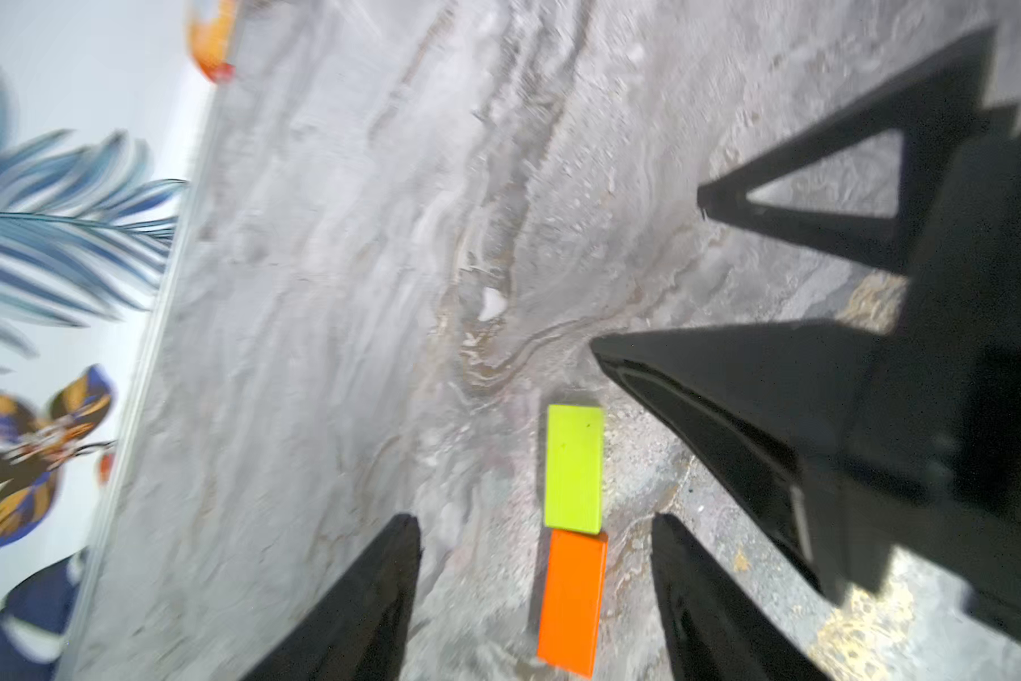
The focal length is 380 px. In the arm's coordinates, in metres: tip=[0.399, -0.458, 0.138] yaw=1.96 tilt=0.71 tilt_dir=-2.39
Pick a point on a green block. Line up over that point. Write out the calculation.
Green block: pixel (574, 469)
Where the gripper would land: (597, 465)
Offset right in the image ≈ -0.012 m
Offset up in the image ≈ -0.003 m
Image right, in the arm's axes = (cos(yaw), sin(yaw)) = (cos(1.96), sin(1.96)) = (-0.379, 0.925)
Image up, in the arm's axes = (-sin(yaw), cos(yaw)) = (-0.925, -0.379)
Move = offset right × image right + offset up × image up = -0.012 × (-0.379, 0.925) + (-0.003) × (-0.925, -0.379) = (0.007, -0.010) m
Target = tip + move = (0.399, -0.458) + (0.007, -0.010) = (0.406, -0.468) m
Length of the move = √(0.007² + (-0.010)²) = 0.012 m
Lined up already (within 0.02 m)? 0.012 < 0.02, so yes
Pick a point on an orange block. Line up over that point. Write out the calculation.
Orange block: pixel (571, 602)
Where the gripper would land: (597, 465)
Offset right in the image ≈ -0.015 m
Offset up in the image ≈ -0.064 m
Image right, in the arm's axes = (cos(yaw), sin(yaw)) = (cos(1.96), sin(1.96)) = (-0.379, 0.925)
Image up, in the arm's axes = (-sin(yaw), cos(yaw)) = (-0.925, -0.379)
Move = offset right × image right + offset up × image up = -0.015 × (-0.379, 0.925) + (-0.064) × (-0.925, -0.379) = (0.065, 0.010) m
Target = tip + move = (0.399, -0.458) + (0.065, 0.010) = (0.464, -0.448) m
Length of the move = √(0.065² + 0.010²) = 0.066 m
Lined up already (within 0.02 m)? 0.066 ≥ 0.02, so no
